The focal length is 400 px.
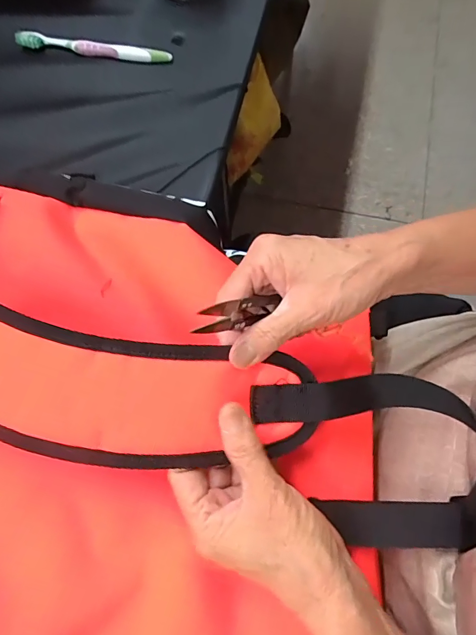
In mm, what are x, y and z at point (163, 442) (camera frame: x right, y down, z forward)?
(-47, 78, 247)

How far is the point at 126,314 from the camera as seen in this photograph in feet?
1.103

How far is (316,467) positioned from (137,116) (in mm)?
403

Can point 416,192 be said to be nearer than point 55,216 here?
No

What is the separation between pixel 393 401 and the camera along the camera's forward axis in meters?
0.275

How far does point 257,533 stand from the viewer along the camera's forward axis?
0.726 feet

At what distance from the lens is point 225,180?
2.654 ft

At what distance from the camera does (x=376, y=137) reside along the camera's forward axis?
4.495 ft

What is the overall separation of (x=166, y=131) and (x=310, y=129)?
104.1 cm

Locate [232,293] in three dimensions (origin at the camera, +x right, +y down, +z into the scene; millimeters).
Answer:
(-3, -16, 260)

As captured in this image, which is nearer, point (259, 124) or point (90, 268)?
point (90, 268)

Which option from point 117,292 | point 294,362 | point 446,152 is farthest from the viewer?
point 446,152

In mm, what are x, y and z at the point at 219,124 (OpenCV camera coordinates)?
(-20, -214, 438)

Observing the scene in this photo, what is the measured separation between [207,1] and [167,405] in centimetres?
52.5

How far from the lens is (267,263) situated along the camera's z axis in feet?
0.822

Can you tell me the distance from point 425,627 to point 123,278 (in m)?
0.336

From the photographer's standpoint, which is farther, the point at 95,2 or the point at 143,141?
the point at 95,2

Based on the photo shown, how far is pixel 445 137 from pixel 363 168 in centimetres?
34.7

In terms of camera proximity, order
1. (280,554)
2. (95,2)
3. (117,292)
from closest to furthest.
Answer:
(280,554), (117,292), (95,2)

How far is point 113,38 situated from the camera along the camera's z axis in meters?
0.472

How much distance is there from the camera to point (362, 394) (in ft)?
0.884

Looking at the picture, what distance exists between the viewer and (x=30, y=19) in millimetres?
485

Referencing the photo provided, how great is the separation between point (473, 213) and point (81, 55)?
464mm
